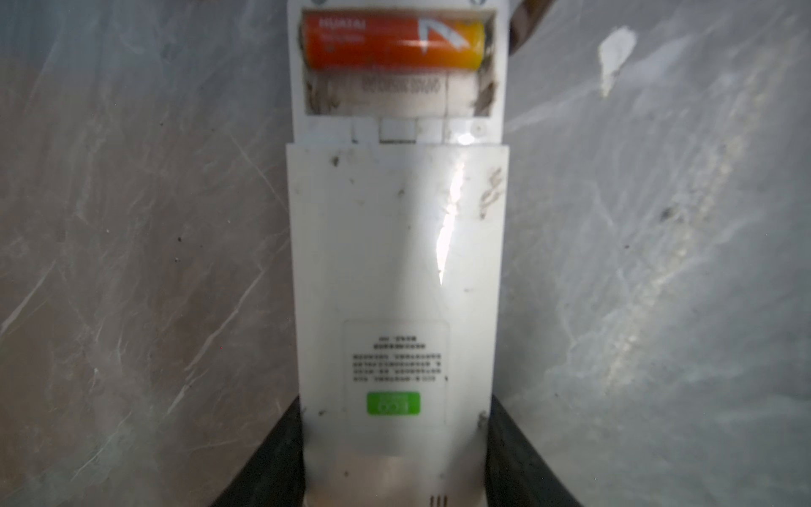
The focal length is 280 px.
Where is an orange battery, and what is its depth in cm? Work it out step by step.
Position in the image: (395, 43)
Endpoints: (301, 40), (485, 43)
Span in pixels = sqrt((485 - 301)^2 + (43 - 40)^2) = 184 px
True span ≈ 4.3 cm
Depth = focal length * true span / span in pixels = 280 * 4.3 / 184 = 6.5 cm
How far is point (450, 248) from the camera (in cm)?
7.1
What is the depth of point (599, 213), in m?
0.08
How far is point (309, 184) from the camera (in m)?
0.07
